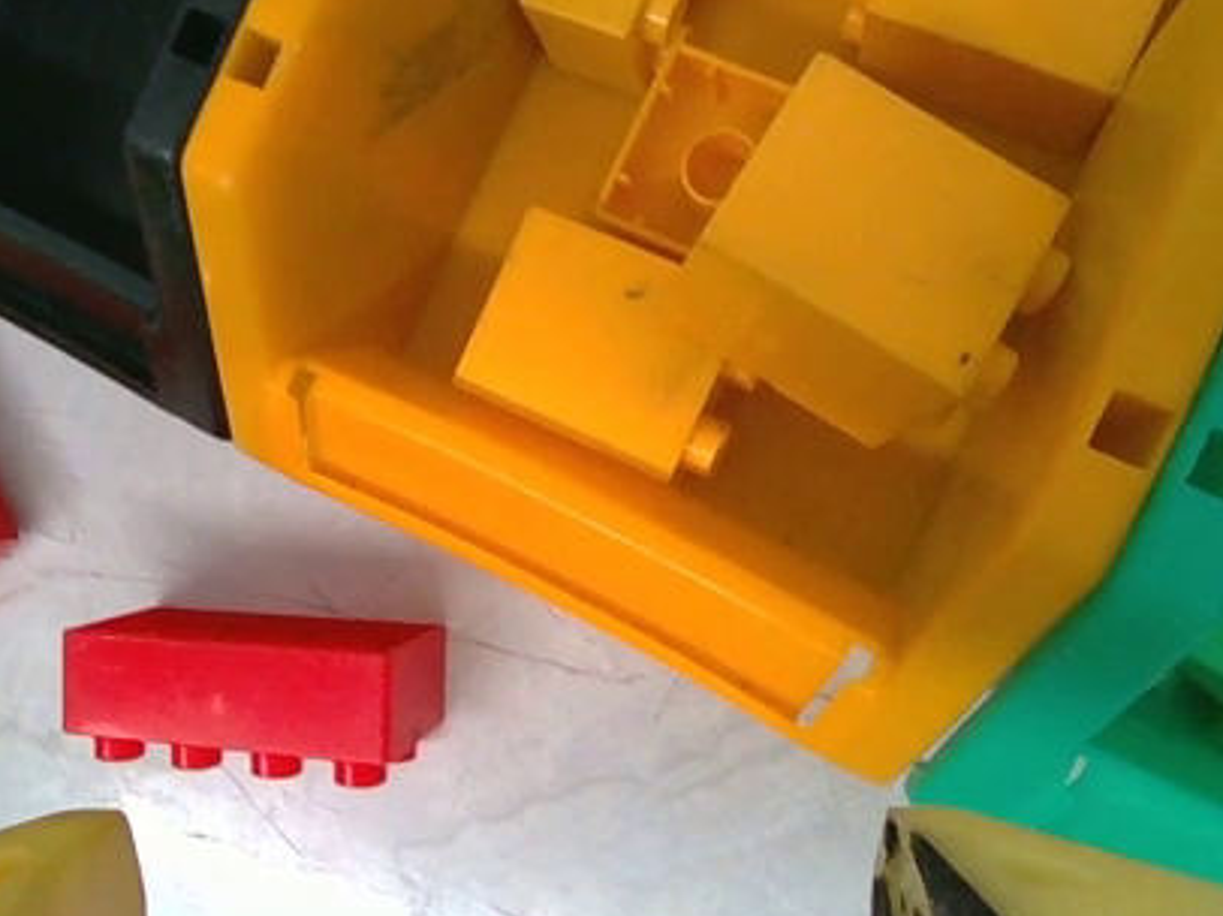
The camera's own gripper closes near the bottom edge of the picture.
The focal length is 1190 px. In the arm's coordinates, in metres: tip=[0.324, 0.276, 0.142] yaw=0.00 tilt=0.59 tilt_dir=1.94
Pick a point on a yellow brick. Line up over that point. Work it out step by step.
Yellow brick: pixel (872, 251)
Where the gripper would land: (670, 680)
Error right in the image ≈ 0.034 m
Error up in the image ≈ 0.062 m
Image right, in the arm's axes = (cos(yaw), sin(yaw)) = (cos(0.00), sin(0.00)) = (1.000, 0.000)
Image up, in the arm's axes = (-sin(yaw), cos(yaw)) = (0.000, 1.000)
Move = error right × image right + error up × image up = 0.034 × (1.000, 0.000) + 0.062 × (0.000, 1.000) = (0.034, 0.062) m
Target = tip + move = (0.324, 0.276) + (0.034, 0.062) = (0.358, 0.338) m
Length of the move = √(0.034² + 0.062²) = 0.071 m
Lined up before moving (within 0.02 m)? 0.071 ≥ 0.02, so no
